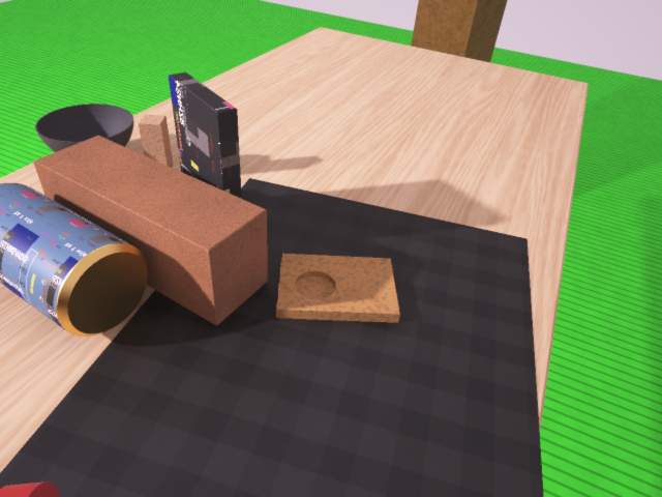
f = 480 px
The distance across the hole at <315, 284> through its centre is 31 mm.
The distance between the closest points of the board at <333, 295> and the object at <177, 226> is 10 mm.
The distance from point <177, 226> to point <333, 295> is 122 mm.
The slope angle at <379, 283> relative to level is 0 deg.
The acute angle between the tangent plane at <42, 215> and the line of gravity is 85 deg.
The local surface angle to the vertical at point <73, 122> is 28 deg.
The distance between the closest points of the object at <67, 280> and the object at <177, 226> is 4 mm.
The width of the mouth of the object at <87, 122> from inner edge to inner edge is 86 mm.
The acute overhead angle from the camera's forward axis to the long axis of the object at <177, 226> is 61 deg.
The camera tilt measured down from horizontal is 39 deg.
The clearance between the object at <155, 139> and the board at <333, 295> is 177 mm.
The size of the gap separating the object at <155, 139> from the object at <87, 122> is 15 mm.
